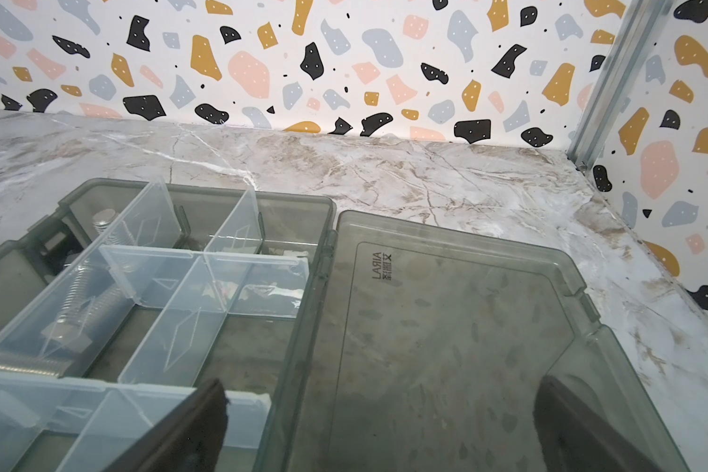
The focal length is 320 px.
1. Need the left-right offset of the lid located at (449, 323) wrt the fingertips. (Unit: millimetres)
51mm right to line up with the lid located at (449, 323).
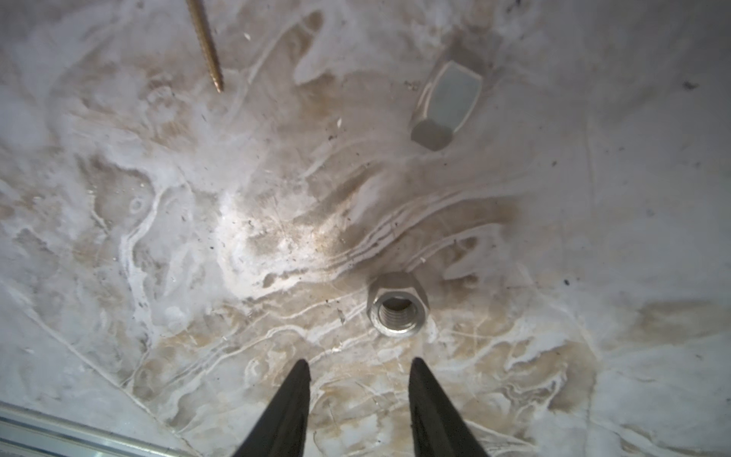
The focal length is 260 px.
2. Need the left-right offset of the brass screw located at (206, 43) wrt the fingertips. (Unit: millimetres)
52mm left to line up with the brass screw located at (206, 43).
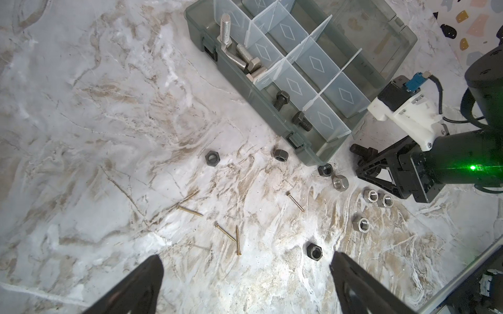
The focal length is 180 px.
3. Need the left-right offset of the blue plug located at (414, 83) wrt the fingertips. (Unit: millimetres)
209mm right to line up with the blue plug located at (414, 83).
